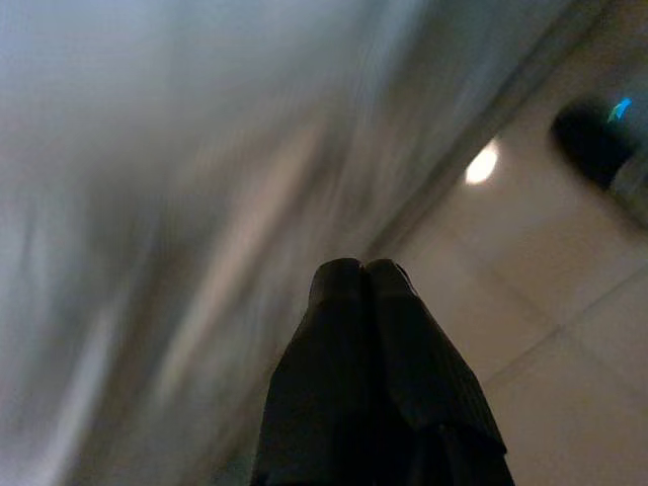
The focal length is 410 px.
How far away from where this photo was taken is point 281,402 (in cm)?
6.1

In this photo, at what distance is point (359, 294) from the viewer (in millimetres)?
79

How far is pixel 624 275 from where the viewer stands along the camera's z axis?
0.58 metres

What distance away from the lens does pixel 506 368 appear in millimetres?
691

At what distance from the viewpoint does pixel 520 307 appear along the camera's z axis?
656 millimetres
